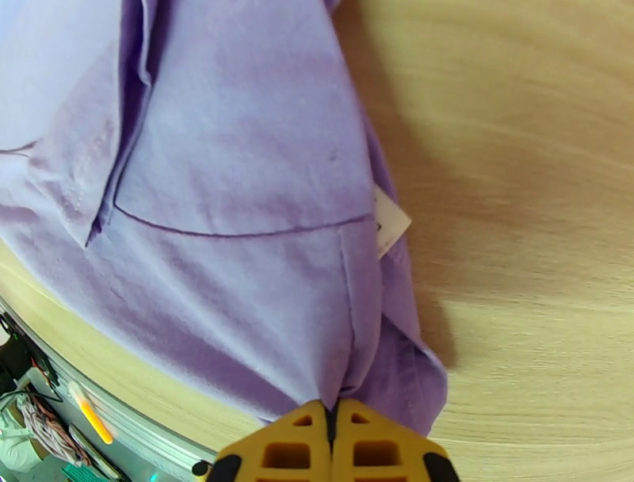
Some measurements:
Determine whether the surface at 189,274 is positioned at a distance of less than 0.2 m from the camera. yes
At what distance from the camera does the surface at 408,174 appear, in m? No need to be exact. ~0.10 m
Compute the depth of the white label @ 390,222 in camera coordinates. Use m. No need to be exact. ~0.10 m
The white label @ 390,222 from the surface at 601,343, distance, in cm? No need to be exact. ~11 cm
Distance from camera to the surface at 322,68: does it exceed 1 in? yes
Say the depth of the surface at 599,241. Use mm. ~85 mm
